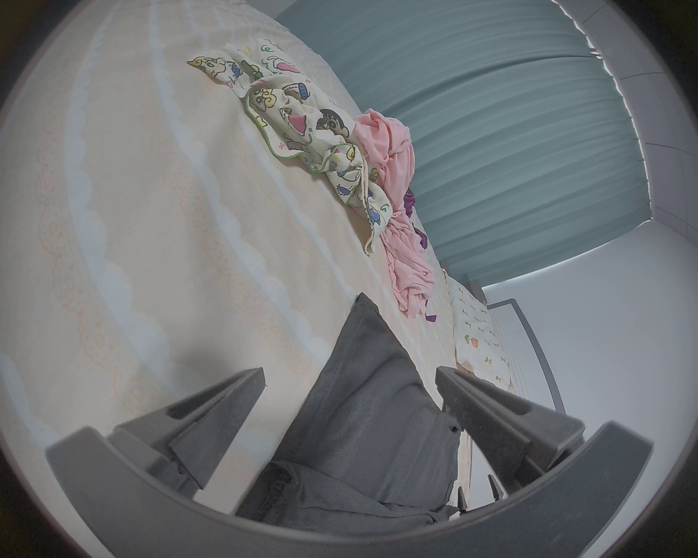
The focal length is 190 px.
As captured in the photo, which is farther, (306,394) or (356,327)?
(356,327)

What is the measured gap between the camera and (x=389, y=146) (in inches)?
8.49

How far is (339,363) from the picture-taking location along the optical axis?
148 mm

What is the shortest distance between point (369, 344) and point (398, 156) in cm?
25.2

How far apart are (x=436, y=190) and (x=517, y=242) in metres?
0.791

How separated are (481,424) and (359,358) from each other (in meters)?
0.126

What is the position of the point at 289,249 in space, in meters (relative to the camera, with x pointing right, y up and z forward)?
(-0.048, 0.024, 0.148)

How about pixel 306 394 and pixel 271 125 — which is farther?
pixel 271 125

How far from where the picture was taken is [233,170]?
0.119 meters

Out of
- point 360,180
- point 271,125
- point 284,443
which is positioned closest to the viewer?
point 284,443

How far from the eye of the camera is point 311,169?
20.6 cm

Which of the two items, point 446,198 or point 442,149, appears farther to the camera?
point 446,198

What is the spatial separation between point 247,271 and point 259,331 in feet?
0.124

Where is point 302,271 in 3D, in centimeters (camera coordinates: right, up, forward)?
(-3.8, 0.6, 15.2)

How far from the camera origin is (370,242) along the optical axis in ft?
0.825

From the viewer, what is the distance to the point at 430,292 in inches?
12.71

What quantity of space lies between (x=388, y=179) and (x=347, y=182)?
7.7 centimetres

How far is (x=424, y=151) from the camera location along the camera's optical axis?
1.144 m

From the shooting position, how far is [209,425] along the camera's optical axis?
47 mm

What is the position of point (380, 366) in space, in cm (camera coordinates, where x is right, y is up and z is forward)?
(3.4, -9.2, 18.7)

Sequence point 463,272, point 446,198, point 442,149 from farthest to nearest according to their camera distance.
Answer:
point 463,272
point 446,198
point 442,149

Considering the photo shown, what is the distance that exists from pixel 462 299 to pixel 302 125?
1.135 metres

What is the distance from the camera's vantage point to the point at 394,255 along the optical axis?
342 mm
